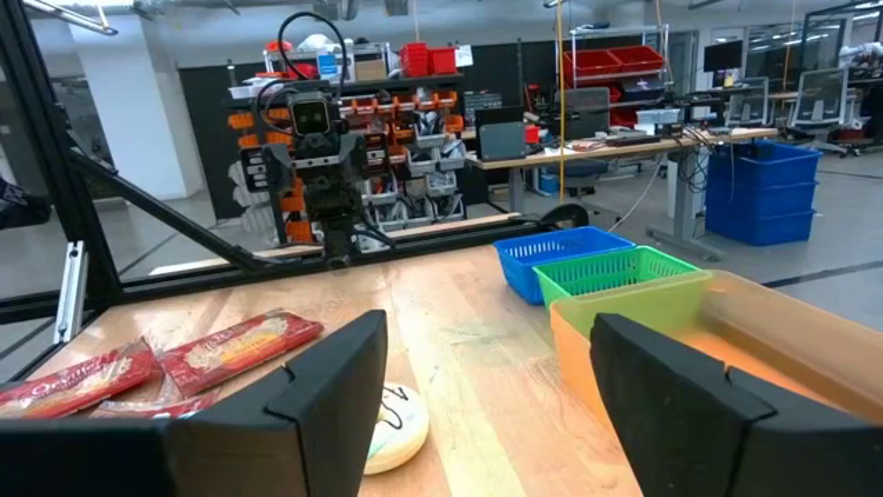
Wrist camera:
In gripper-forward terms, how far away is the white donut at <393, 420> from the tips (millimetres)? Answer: Roughly 167 millimetres.
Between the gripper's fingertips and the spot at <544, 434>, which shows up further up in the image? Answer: The gripper's fingertips are further up in the image.
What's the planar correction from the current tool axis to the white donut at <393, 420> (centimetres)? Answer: To line the gripper up with the white donut at <393, 420> in its own frame, it should move 4.8 centimetres left and 17.6 centimetres down.
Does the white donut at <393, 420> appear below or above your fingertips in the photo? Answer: The white donut at <393, 420> appears below the fingertips in the photo.
